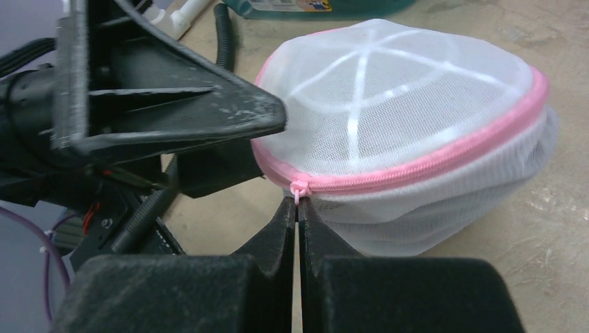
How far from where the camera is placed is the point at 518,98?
0.120 meters

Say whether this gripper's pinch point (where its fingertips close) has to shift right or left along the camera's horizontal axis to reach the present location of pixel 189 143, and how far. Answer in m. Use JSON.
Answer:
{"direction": "left", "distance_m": 0.045}

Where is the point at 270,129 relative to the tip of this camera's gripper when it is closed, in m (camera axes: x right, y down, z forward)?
(-0.011, -0.033, -0.020)

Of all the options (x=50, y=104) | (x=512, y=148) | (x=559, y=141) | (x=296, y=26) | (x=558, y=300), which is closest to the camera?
(x=512, y=148)

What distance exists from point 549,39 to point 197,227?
0.379m

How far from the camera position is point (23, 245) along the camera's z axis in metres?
0.480

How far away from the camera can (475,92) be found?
0.416ft

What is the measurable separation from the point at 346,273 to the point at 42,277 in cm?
56.1

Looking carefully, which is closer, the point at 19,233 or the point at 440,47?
the point at 440,47

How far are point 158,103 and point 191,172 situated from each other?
0.066 m

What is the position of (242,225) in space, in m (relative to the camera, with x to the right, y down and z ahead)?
(-0.061, 0.056, 0.316)

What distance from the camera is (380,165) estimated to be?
0.409ft

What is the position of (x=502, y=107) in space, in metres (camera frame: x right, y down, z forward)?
(0.081, -0.026, 0.120)

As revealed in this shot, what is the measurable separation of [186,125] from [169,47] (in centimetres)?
3.9

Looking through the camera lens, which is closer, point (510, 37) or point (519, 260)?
point (519, 260)

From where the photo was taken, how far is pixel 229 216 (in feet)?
1.076

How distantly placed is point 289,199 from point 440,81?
0.282ft

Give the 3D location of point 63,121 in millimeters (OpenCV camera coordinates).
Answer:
(-93, -20, 117)

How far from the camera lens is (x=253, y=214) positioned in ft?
1.030

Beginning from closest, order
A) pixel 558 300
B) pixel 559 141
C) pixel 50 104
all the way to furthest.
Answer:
pixel 50 104
pixel 558 300
pixel 559 141

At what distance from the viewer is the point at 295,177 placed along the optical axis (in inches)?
5.43

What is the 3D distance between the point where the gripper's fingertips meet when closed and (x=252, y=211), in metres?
0.176

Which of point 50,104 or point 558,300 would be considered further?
point 558,300

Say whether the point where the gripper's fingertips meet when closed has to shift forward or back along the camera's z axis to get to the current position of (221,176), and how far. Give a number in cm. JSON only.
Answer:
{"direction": "forward", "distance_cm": 3.7}

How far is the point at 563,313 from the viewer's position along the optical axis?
7.09 inches

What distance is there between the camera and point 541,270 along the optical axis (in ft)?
0.630

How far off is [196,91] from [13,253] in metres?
0.575
